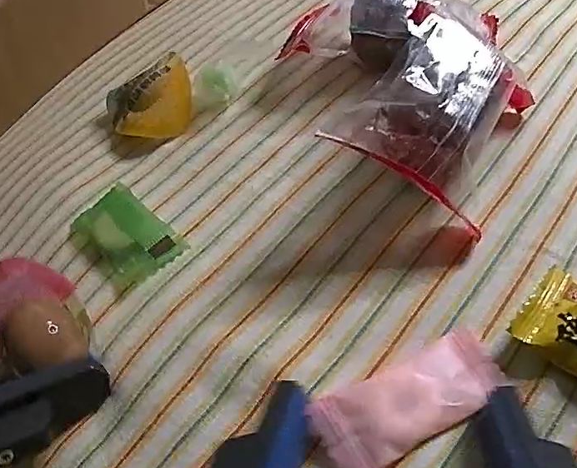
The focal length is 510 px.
closer one? pixel x=368, y=2 / pixel x=58, y=145
pixel x=368, y=2
Find out if pixel x=389, y=108 is farther than 10 inches from the camera
nope
I'm wondering how far pixel x=333, y=5 is from pixel x=153, y=431. Use inches. Leave out the unit.
6.5
Who's farther from the camera here, pixel x=333, y=5 or pixel x=153, y=431?
pixel x=333, y=5
Looking from the camera, how much further away is pixel x=203, y=64 than pixel x=361, y=256 (inches)? Leave out the unit.
3.1
